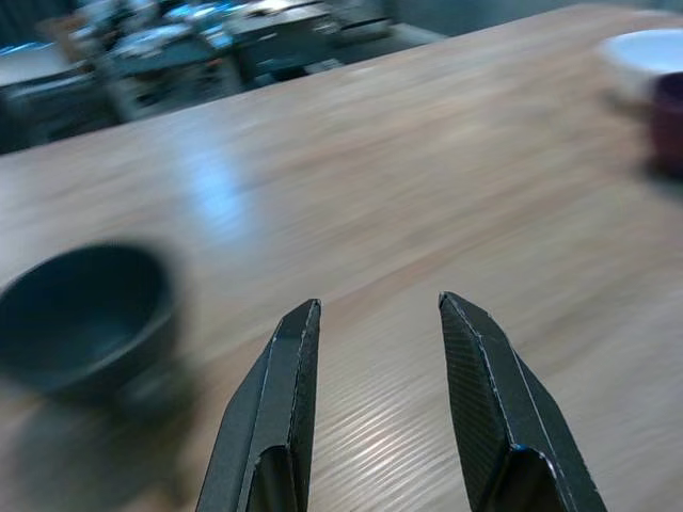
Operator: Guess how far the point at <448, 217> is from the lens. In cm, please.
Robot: I'd say 33.9 centimeters.
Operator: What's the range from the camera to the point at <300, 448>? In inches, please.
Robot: Roughly 2.8 inches from the viewpoint.
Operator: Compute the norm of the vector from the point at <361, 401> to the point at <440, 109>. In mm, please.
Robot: Best guess: 380 millimeters.
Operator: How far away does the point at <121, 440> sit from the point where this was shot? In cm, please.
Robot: Close to 22.2 centimeters.
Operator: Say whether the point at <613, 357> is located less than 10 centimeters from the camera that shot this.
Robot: Nope
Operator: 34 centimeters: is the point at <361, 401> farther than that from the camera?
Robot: Nope
